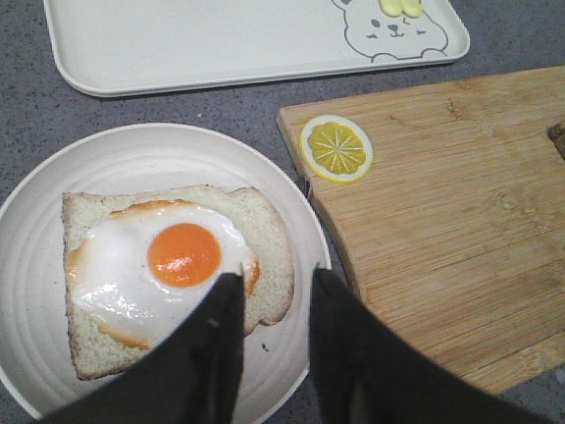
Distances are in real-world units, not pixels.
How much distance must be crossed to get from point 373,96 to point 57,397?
30.6cm

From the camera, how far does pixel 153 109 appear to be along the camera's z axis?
357 mm

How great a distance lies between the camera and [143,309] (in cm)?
26.7

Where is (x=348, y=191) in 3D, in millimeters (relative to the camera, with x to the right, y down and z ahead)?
(48, -15, 349)

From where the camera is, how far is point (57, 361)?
26.4 centimetres

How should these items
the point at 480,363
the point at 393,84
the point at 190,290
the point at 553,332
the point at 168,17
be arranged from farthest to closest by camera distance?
the point at 393,84, the point at 168,17, the point at 553,332, the point at 480,363, the point at 190,290

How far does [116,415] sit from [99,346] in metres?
0.22

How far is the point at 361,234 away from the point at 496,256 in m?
0.10

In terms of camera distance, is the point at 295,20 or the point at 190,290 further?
the point at 295,20

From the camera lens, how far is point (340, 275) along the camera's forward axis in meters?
0.33

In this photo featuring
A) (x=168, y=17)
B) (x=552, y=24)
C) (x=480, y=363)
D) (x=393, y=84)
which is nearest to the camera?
(x=480, y=363)

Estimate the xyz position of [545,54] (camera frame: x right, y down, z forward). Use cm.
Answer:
(28.0, -16.8, 51.3)

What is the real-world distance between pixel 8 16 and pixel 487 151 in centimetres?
39.3

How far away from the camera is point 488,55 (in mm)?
489

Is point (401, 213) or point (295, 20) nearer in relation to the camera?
point (401, 213)

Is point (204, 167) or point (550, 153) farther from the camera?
point (550, 153)

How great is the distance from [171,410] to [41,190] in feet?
0.85

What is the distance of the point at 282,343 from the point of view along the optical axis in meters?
0.30

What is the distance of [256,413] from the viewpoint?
264mm

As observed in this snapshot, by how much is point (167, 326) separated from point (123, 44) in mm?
229

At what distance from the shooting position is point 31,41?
1.165 feet

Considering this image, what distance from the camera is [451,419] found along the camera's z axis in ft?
0.20

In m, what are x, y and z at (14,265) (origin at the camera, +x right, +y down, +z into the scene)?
(-0.151, 0.030, 0.273)
